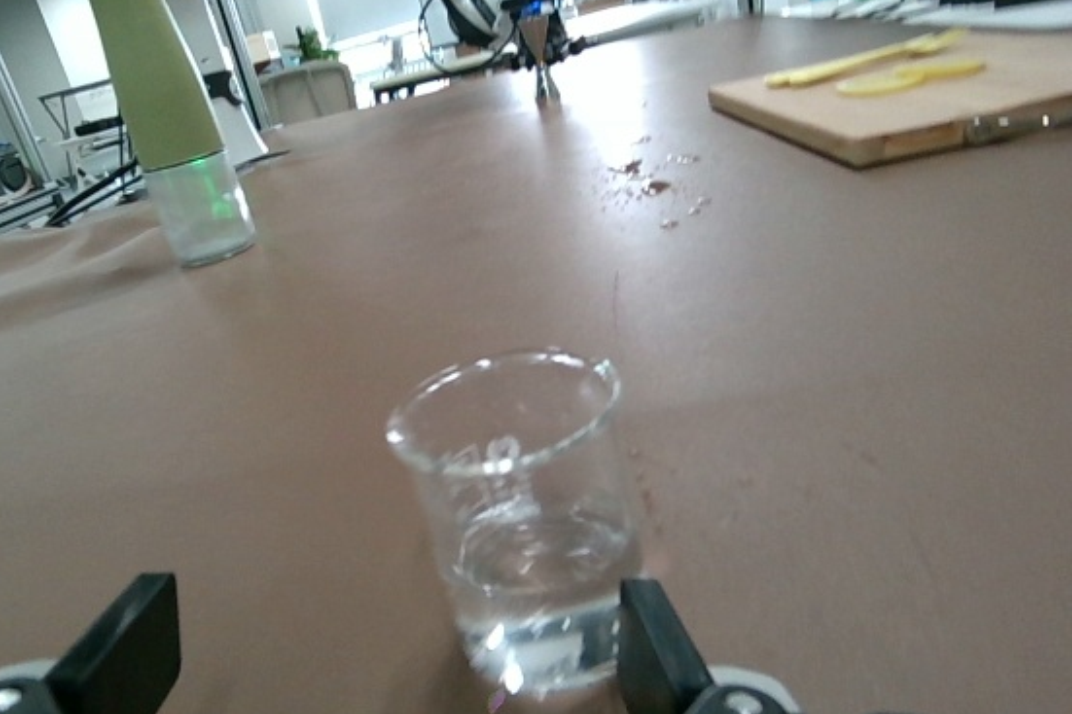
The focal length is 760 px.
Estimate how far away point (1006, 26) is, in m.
0.778
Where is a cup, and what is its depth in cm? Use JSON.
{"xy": [502, 436], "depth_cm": 25.3}
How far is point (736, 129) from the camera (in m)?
0.617
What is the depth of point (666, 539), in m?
0.192
